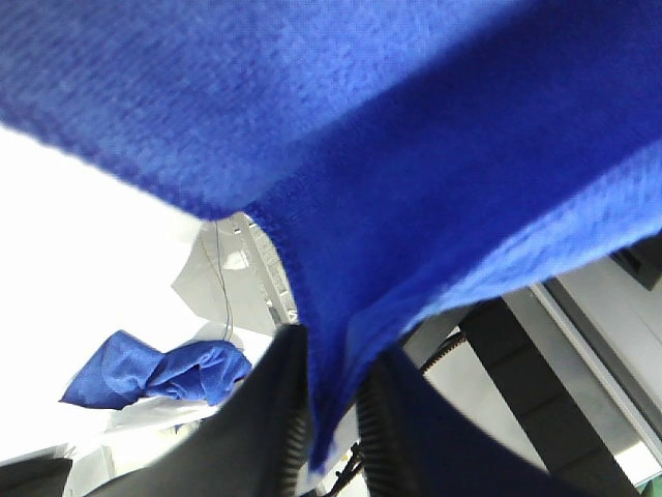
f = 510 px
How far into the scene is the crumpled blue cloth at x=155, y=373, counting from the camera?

About 729 millimeters.

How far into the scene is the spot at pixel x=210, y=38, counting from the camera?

About 73 millimeters.

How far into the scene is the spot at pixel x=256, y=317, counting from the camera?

About 905 millimeters.

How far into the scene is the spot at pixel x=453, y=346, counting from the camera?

About 374 millimeters.

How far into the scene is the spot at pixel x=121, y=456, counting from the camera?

About 921 millimeters.

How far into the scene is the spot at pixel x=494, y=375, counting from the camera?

About 331 millimeters.

